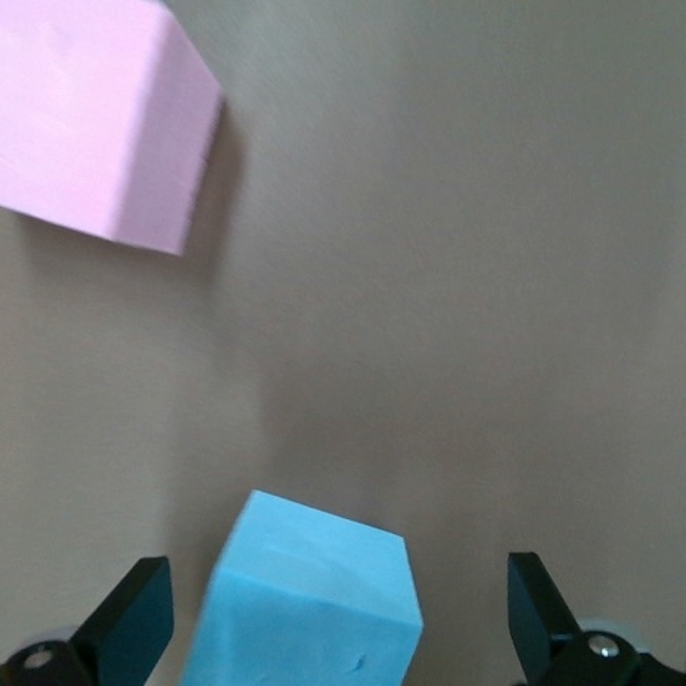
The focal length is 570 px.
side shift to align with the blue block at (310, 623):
Left: 0.8 cm
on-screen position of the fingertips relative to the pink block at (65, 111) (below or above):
Below
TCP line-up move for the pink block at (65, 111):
Left: 6.8 cm / up: 12.3 cm
